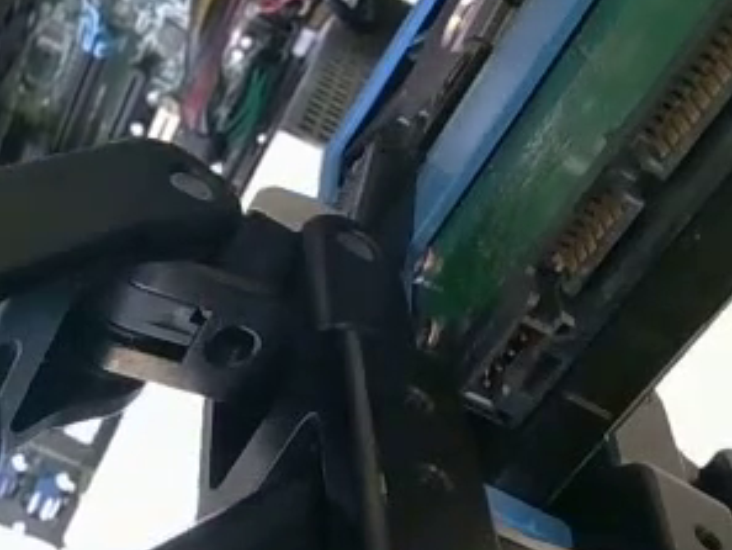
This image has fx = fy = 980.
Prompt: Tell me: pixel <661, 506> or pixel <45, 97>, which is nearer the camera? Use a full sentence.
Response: When pixel <661, 506> and pixel <45, 97> are compared by distance to the camera, the closer is pixel <661, 506>.

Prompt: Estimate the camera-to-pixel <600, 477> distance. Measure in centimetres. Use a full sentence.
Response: The estimated depth of pixel <600, 477> from the camera is 11.2 cm.

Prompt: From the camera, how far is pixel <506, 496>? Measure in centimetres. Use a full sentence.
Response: Looking through the camera, pixel <506, 496> is about 11.7 cm away.

